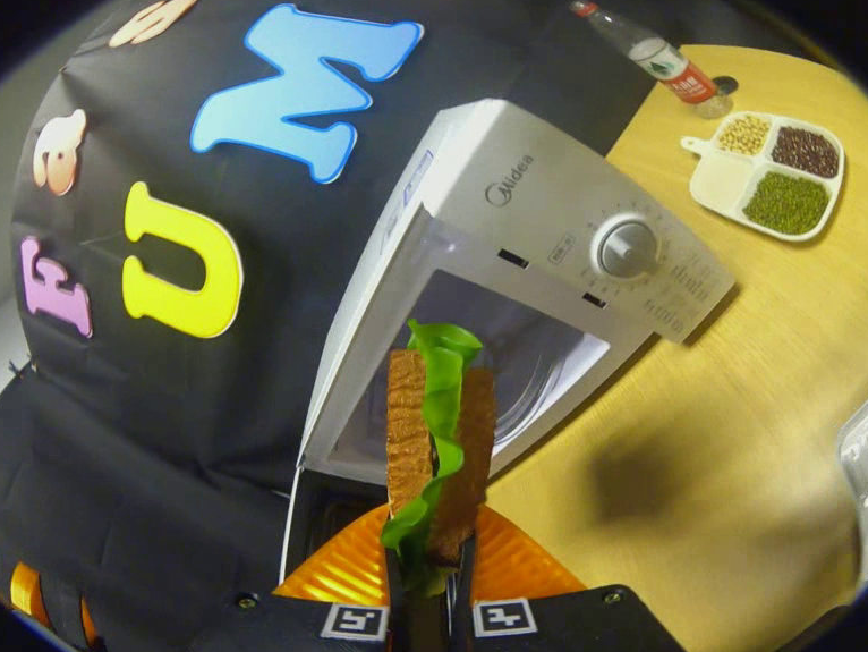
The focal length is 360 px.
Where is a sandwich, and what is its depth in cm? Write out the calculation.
Position in the image: (437, 387)
Edges: (386, 456), (489, 461)
Size in pixels = sqrt((489 - 386)^2 + (461 - 456)^2) = 103 px
Actual size: about 3.5 cm
Distance from the camera = focal length * actual size / size in pixels = 360 * 3.5 / 103 = 12.2 cm
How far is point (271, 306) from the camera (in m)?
0.593
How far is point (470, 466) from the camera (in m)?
0.113
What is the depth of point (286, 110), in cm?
39.2
